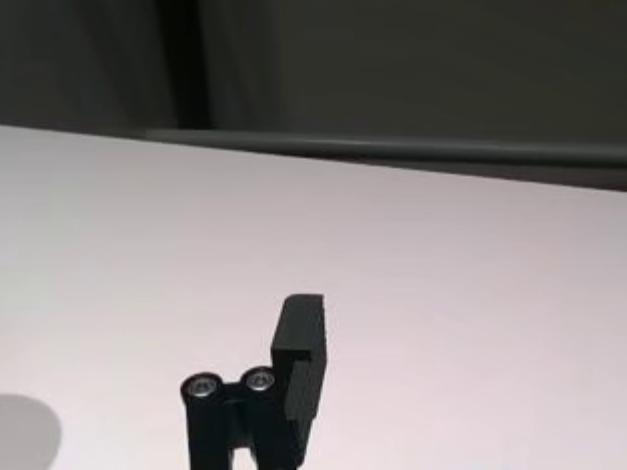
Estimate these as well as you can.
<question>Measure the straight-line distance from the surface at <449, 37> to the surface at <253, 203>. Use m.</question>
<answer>around 0.516 meters</answer>
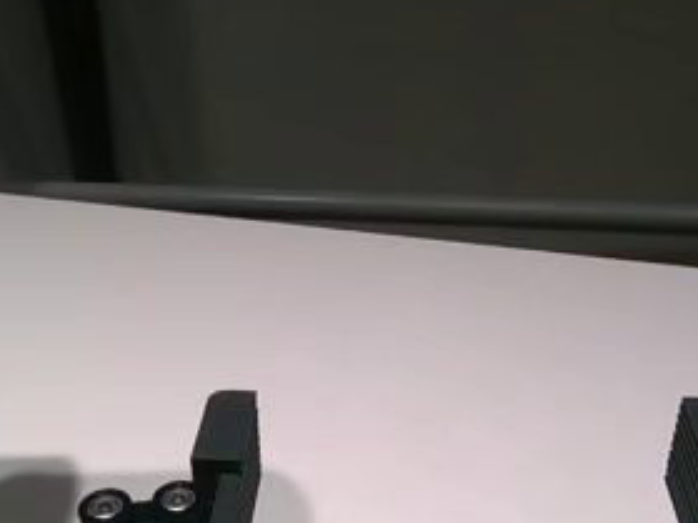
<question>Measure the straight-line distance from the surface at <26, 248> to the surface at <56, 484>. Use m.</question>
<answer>around 0.178 meters</answer>
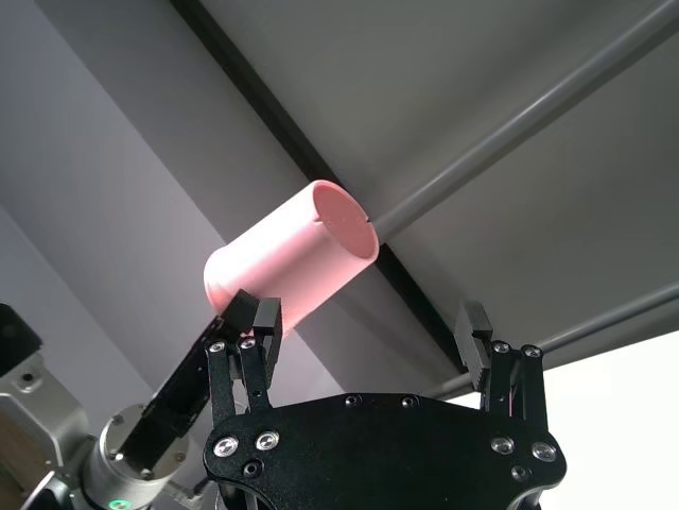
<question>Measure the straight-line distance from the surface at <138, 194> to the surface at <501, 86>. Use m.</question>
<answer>around 0.711 meters</answer>
